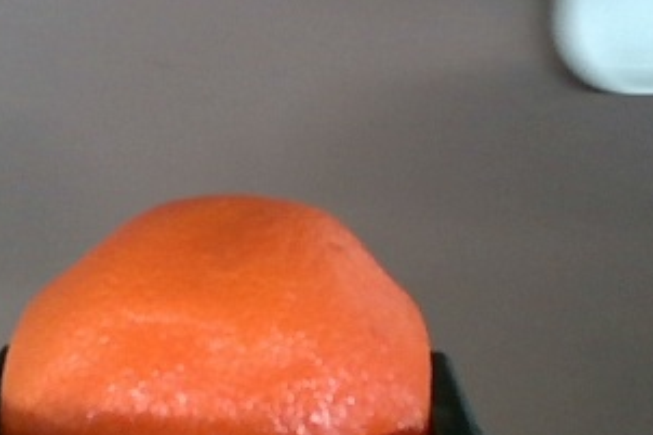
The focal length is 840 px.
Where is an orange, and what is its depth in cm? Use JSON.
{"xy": [215, 384], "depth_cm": 12.8}
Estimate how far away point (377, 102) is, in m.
0.368
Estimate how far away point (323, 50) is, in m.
0.361
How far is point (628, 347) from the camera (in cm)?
40.4
